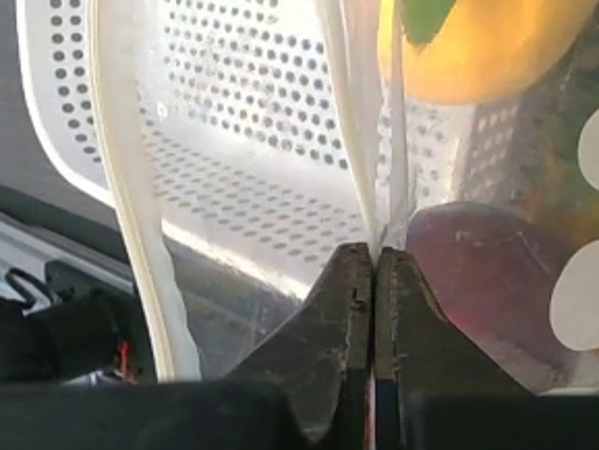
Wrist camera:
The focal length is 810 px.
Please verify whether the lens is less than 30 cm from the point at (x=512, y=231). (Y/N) Y
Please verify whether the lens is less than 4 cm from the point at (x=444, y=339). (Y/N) N
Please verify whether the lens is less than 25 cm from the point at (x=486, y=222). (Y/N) Y
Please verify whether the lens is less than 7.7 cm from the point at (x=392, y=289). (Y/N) N
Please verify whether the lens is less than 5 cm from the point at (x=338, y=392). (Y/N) N
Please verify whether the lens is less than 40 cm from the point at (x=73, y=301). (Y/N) N
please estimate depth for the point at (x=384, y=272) 12.7 cm
